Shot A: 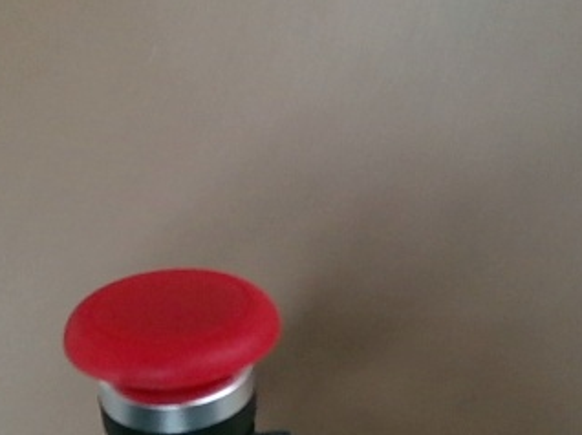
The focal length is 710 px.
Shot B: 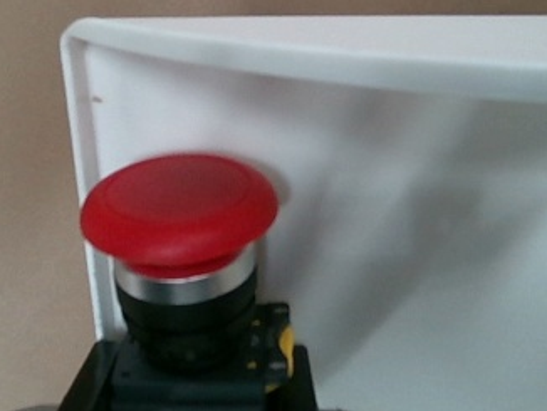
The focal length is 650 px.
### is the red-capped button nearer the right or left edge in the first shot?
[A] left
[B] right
[A] left

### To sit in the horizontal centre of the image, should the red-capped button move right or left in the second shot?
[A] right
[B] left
[A] right

